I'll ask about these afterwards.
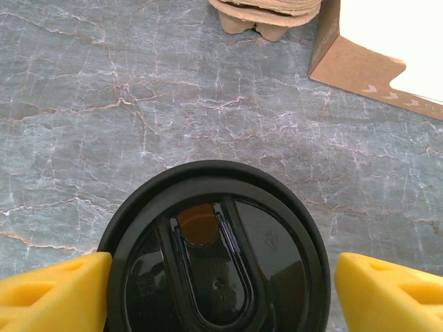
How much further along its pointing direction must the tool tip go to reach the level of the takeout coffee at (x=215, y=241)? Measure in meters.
0.016 m
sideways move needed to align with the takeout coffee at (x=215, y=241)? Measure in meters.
Left 0.004 m
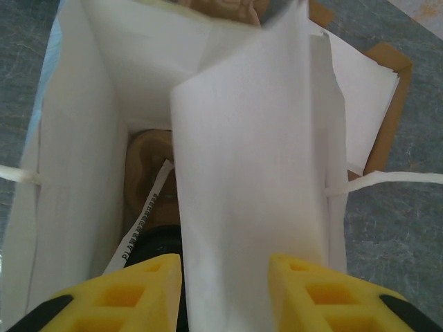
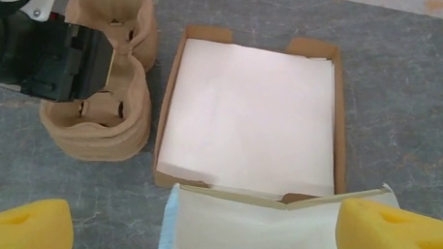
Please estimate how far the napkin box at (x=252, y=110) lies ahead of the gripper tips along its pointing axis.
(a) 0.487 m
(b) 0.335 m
b
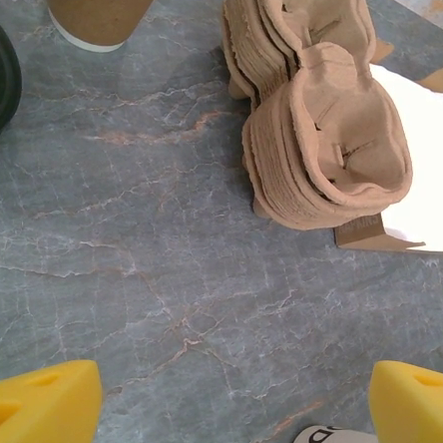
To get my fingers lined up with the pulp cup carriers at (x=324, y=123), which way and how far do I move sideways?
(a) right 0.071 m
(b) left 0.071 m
a
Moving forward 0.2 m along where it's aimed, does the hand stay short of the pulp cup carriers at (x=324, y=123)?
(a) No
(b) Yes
b
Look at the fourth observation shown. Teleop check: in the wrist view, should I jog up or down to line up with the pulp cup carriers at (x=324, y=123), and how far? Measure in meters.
Up 0.015 m
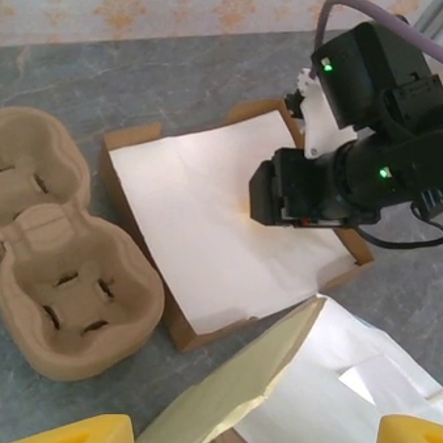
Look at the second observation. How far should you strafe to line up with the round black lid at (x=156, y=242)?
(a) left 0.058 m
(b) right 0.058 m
a
